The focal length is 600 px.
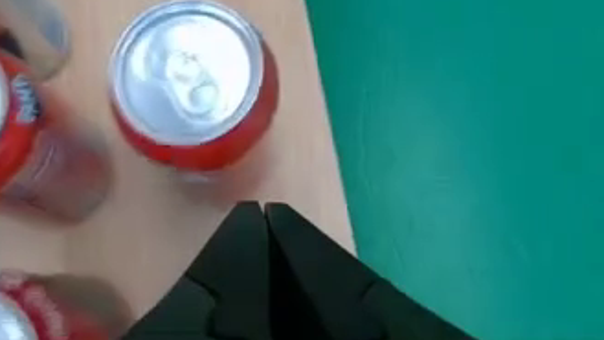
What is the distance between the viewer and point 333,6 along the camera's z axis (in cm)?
38.7

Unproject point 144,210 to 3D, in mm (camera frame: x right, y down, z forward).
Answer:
(-84, 22, 311)

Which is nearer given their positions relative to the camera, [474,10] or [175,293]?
[175,293]

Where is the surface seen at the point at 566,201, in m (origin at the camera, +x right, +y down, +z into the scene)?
(0.146, 0.017, 0.364)

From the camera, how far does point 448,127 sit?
1.219ft

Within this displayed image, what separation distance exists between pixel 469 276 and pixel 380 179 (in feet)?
0.233

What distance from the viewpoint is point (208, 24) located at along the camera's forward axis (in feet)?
0.675

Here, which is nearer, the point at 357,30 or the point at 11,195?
the point at 11,195

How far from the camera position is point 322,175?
0.317m

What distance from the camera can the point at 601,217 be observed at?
1.190 ft

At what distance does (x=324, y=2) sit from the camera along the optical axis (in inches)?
15.24

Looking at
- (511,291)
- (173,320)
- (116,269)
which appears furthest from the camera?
(511,291)

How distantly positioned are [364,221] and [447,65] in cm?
10.9

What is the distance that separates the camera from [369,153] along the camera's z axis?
1.205 ft

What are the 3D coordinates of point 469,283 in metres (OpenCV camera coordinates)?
(0.090, 0.062, 0.354)

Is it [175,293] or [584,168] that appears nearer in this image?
[175,293]

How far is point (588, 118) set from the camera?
0.374 metres

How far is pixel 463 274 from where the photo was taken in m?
0.354

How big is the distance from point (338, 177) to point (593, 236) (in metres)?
0.150

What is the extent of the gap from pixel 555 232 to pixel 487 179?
0.147 ft

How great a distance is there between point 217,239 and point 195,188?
0.758 feet

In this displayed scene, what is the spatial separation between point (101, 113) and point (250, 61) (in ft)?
0.501

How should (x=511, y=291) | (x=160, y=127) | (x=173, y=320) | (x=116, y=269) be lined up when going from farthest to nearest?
1. (x=511, y=291)
2. (x=116, y=269)
3. (x=160, y=127)
4. (x=173, y=320)
